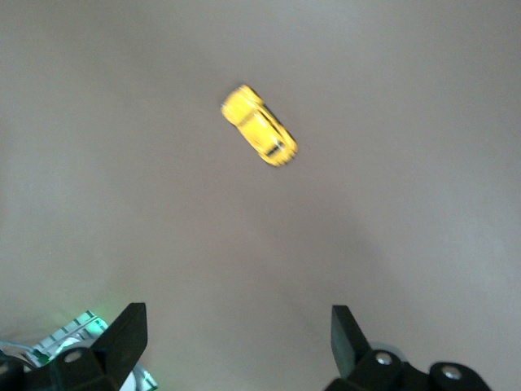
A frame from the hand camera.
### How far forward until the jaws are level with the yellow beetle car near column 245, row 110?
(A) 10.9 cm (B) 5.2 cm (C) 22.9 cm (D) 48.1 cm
(C)

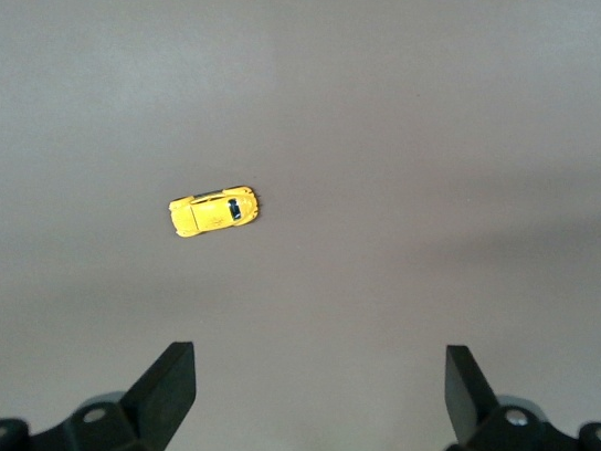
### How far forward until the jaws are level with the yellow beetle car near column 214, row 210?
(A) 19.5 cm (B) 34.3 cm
(B)

